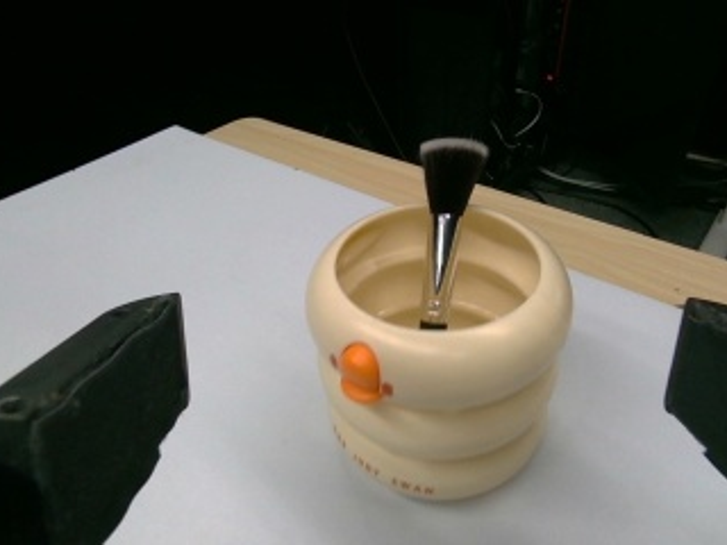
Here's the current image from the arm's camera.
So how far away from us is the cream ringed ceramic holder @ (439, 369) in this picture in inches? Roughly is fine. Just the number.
6
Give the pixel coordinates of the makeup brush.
(444, 228)
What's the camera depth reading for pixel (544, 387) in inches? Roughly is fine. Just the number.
7
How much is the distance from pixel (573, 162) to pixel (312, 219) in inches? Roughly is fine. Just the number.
58
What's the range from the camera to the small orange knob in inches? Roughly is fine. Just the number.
6
